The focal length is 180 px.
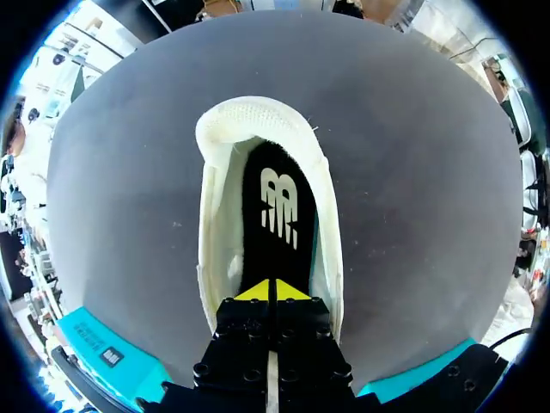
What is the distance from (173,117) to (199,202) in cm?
11.6

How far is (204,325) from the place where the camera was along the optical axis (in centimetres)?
19.5

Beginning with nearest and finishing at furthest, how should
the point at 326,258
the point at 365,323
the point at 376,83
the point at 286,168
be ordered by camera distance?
the point at 326,258
the point at 286,168
the point at 376,83
the point at 365,323

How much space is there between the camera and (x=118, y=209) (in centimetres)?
19.6

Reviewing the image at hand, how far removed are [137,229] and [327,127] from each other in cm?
26.1

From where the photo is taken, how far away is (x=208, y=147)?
7.0cm

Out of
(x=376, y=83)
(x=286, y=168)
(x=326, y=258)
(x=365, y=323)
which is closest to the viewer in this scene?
(x=326, y=258)

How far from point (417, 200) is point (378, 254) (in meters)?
0.077

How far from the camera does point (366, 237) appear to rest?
0.552 feet

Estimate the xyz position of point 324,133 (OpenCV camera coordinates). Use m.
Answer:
(0.051, -0.076, 0.164)

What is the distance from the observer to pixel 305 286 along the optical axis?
0.131 metres

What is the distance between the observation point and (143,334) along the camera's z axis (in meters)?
0.216

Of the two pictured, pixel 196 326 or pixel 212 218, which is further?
pixel 196 326

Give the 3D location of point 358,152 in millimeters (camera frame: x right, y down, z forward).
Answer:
(86, -58, 163)

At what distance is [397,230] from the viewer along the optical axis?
16.4 centimetres

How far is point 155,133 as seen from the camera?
181 millimetres

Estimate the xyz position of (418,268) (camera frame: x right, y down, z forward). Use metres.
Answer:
(0.181, 0.071, 0.164)

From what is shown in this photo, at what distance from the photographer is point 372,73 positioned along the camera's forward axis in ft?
0.498

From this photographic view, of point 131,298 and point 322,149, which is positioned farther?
point 131,298

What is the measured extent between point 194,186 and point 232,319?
148mm

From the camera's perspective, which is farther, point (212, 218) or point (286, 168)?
point (286, 168)

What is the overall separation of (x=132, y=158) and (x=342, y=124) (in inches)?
10.44

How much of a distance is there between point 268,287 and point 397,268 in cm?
16.1
